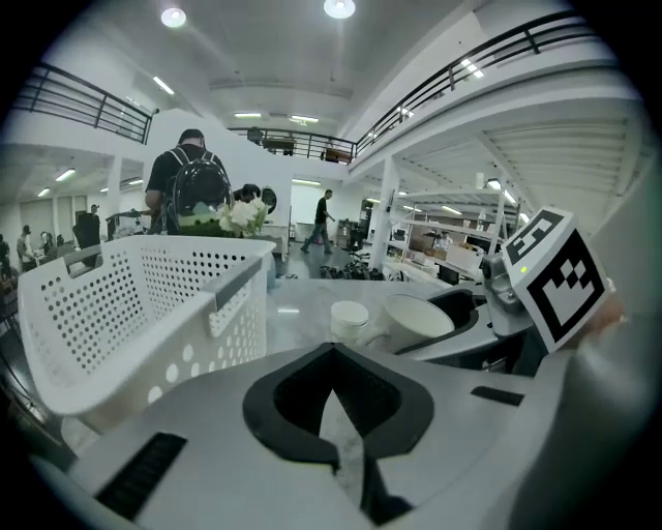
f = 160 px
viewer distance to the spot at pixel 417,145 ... 74.2 in.
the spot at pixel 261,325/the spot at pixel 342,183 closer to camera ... The spot at pixel 261,325.
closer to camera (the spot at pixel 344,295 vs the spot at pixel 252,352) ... The spot at pixel 252,352.
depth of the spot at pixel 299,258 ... 142.1 in.
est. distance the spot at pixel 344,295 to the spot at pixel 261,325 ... 14.9 in.
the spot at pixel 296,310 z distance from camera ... 17.1 in.
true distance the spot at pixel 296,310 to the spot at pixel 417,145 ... 113.6 in.
